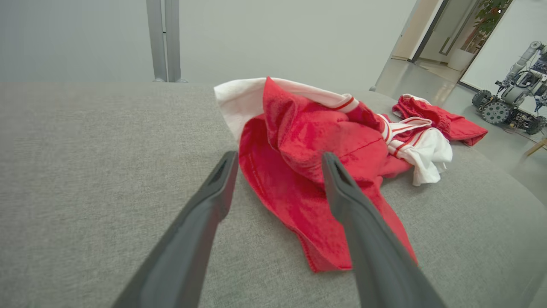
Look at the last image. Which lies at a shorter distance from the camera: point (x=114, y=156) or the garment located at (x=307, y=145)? garment located at (x=307, y=145)
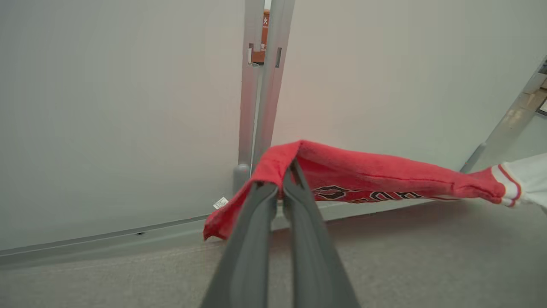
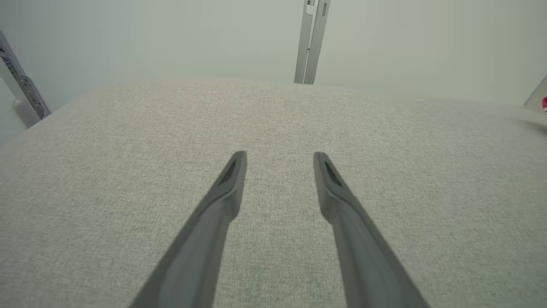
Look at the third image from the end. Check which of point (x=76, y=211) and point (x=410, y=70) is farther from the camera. point (x=410, y=70)
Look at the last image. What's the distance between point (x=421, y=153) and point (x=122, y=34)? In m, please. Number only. 0.889
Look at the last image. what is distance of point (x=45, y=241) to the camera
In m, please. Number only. 0.156
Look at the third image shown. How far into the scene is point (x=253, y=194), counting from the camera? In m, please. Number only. 0.202
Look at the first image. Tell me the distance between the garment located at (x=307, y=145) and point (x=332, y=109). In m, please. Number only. 0.054
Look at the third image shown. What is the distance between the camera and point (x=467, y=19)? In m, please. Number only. 0.645
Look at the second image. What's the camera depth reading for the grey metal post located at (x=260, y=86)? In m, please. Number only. 0.396
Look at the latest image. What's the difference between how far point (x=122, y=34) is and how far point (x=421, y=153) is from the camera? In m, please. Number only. 0.406
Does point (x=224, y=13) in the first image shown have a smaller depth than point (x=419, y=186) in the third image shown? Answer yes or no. No.
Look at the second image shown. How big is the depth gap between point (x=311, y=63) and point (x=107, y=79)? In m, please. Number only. 0.072
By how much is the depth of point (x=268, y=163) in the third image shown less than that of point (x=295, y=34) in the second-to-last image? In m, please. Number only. 0.127
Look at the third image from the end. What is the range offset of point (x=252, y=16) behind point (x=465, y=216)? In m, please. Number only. 0.389
